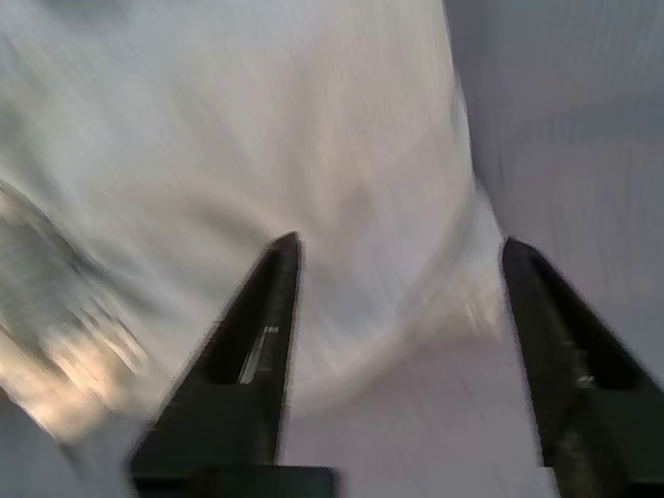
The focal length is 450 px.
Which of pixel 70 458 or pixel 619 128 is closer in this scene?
pixel 619 128

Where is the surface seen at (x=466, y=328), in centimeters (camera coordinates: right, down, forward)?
(8.1, 4.8, 26.1)

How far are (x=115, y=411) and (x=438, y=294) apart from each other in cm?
22.1

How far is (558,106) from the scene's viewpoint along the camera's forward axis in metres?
0.224

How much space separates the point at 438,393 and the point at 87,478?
246 mm

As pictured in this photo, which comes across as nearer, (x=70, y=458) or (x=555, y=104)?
(x=555, y=104)

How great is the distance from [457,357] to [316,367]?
8.6cm

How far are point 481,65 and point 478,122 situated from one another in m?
0.028

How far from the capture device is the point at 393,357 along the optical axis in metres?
0.270

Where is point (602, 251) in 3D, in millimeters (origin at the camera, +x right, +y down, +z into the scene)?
(152, 1, 237)

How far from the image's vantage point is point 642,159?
0.734 feet

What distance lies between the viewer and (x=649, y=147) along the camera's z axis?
222mm

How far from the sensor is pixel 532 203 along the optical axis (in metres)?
0.238

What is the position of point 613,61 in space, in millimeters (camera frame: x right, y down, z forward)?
(144, -96, 215)

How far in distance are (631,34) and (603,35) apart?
0.014 meters

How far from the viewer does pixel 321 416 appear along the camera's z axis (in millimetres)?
285

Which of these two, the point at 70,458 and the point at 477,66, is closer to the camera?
the point at 477,66

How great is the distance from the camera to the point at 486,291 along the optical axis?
0.256m

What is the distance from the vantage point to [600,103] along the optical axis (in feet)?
0.725

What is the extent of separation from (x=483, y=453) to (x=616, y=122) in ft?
0.701

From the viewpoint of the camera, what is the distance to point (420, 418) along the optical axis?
278mm
